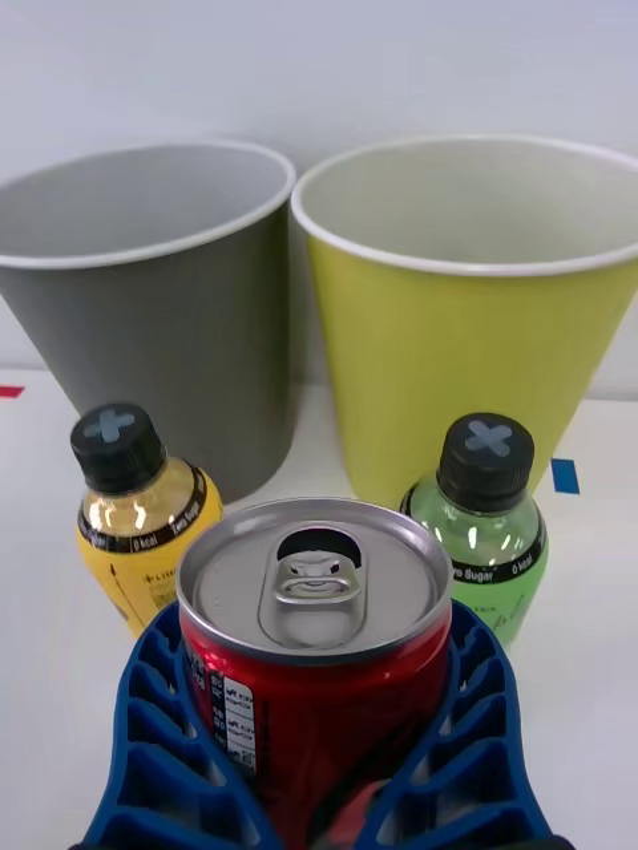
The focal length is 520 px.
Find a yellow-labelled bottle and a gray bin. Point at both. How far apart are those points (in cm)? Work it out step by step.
Yellow-labelled bottle: pixel (133, 523), depth ≈ 20.1 cm
Gray bin: pixel (178, 284), depth ≈ 26.7 cm
Gap across the image ≈ 11.0 cm
Depth gap = 26.7 − 20.1 = 6.6 cm
Straight-line distance = √(gap across the image² + depth gap²) = √(11.0² + 6.6²) = 12.8 cm
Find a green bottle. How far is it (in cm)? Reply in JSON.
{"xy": [497, 545], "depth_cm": 18.5}
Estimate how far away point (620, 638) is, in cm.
32.8
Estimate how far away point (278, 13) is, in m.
0.317
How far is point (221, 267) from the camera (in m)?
0.274
